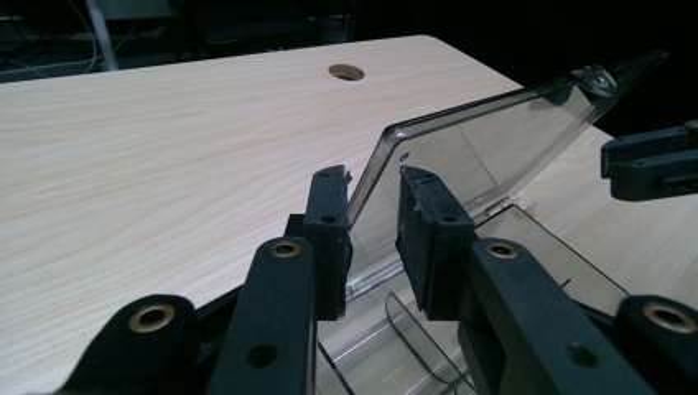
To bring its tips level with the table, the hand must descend 5in.
